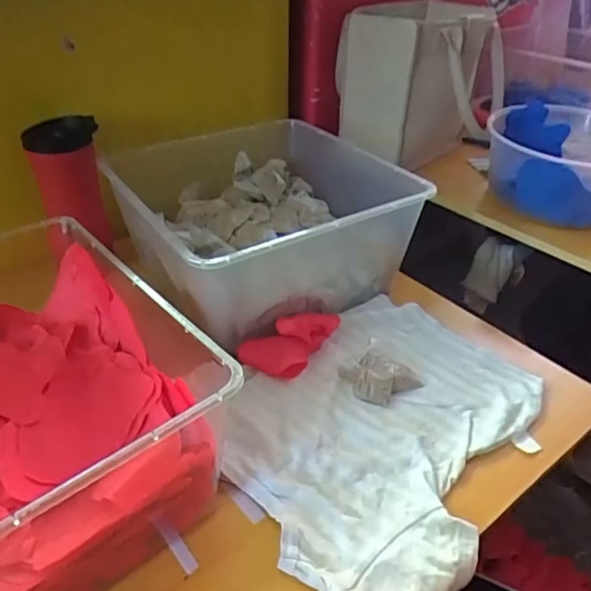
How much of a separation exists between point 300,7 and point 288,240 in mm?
528

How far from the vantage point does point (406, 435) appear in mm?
487

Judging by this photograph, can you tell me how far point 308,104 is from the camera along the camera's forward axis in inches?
37.90

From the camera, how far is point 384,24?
0.754 metres

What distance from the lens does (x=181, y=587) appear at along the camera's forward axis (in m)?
0.386

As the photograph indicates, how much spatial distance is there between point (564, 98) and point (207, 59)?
2.435 feet

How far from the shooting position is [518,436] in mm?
492

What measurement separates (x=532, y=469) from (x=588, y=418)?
0.311ft

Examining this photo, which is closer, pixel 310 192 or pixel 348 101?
pixel 310 192

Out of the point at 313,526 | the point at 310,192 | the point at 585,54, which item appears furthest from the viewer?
the point at 585,54

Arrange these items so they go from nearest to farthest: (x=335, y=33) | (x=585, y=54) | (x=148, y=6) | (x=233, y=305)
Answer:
(x=233, y=305) < (x=335, y=33) < (x=148, y=6) < (x=585, y=54)

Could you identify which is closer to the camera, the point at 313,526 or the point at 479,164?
the point at 313,526

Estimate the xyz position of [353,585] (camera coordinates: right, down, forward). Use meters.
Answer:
(0.041, 0.205, 0.382)

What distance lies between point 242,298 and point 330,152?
303 mm

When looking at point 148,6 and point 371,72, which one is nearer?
point 371,72

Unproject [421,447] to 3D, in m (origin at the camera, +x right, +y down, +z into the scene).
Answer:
(0.112, 0.135, 0.478)

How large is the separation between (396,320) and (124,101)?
113.7cm

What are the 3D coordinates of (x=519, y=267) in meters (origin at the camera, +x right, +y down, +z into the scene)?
(0.392, -0.050, 0.944)

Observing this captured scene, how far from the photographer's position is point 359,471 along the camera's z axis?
0.456m

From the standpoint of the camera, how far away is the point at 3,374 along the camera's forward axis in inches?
17.13

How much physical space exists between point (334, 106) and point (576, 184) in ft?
1.402

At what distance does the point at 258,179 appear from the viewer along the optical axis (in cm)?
74.3

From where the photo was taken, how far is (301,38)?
886 millimetres
